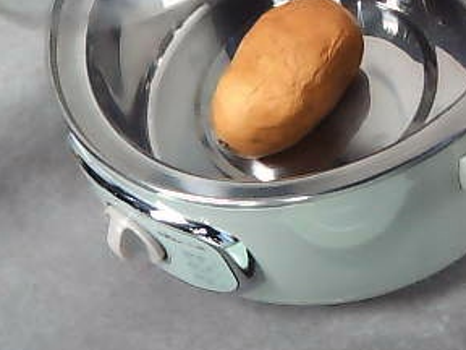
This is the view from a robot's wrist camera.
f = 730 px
Operator: Find the true width of the potato. Report lengths in cm. Return JSON.
Robot: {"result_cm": 5.8}
Operator: how far away is the potato from the camera in this shot
Report lengths in cm. Return JSON.
Robot: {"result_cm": 36.0}
Operator: Report the longest visible dimension of the potato. Report lengths in cm. Return JSON.
Robot: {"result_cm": 8.7}
